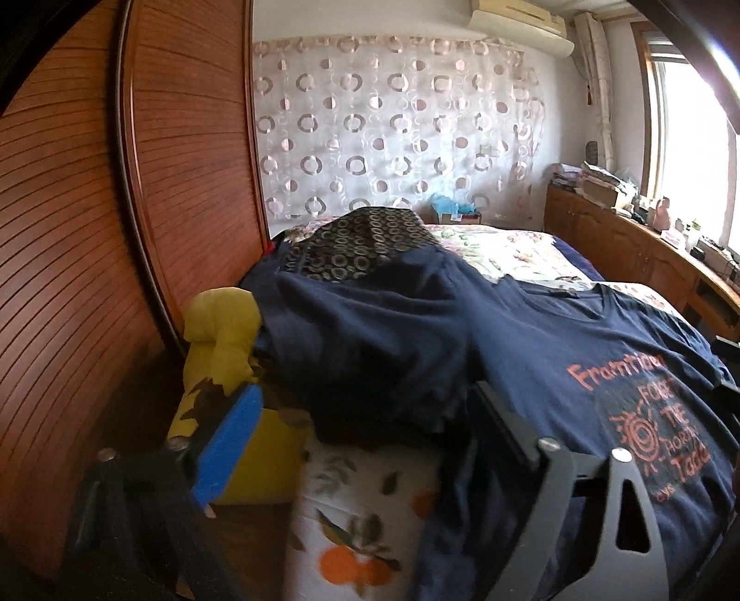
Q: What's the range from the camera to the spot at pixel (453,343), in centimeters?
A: The depth is 18.3 cm.
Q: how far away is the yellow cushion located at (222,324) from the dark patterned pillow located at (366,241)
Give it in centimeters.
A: They're about 23.2 cm apart.
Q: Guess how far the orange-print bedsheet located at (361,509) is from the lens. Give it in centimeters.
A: Somewhere near 14.7 cm.
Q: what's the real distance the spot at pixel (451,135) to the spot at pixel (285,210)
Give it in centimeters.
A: 126.9 cm or so.
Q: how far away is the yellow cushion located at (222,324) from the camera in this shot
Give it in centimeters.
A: I'd say 37.6 cm.
